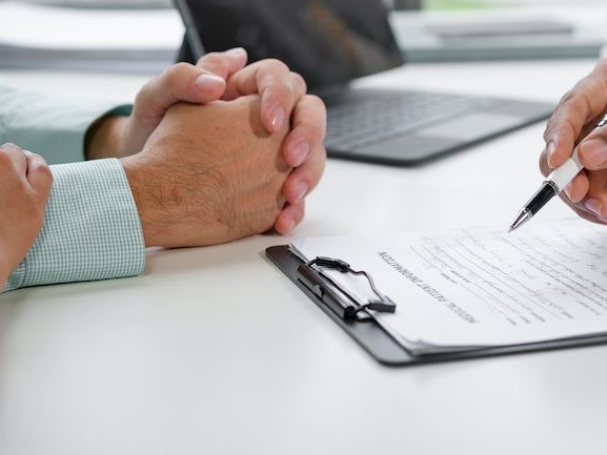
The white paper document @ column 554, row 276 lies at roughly 97.8 cm from the camera.
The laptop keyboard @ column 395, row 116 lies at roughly 131.2 cm from the camera.
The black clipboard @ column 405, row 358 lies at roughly 88.7 cm from the camera.
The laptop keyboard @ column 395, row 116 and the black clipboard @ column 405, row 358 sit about 44.4 cm from each other.
